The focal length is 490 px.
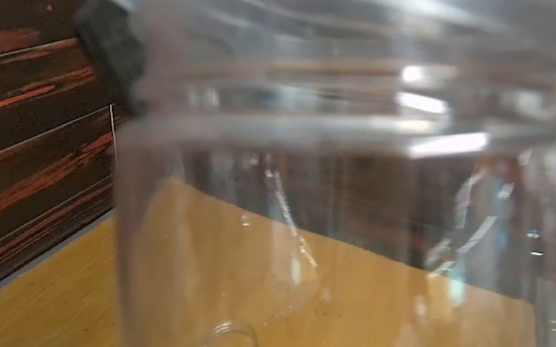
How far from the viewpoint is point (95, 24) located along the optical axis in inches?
2.90

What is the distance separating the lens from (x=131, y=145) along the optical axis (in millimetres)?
70

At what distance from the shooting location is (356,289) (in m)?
0.064

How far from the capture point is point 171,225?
0.238 ft

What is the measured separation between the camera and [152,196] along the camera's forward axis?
2.85 inches

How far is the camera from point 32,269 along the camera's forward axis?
0.704 m

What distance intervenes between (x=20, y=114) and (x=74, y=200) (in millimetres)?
162

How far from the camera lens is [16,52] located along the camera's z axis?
658 mm

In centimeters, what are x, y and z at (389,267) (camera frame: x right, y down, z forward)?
(1.5, 1.2, 6.3)

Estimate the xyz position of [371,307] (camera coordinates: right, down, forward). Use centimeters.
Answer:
(1.3, 1.6, 6.3)

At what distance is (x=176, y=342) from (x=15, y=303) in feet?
2.176

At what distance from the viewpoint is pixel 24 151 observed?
700 millimetres

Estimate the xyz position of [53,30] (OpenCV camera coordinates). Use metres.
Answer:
(-0.296, -0.183, 0.700)

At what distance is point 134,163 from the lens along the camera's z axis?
0.071 metres
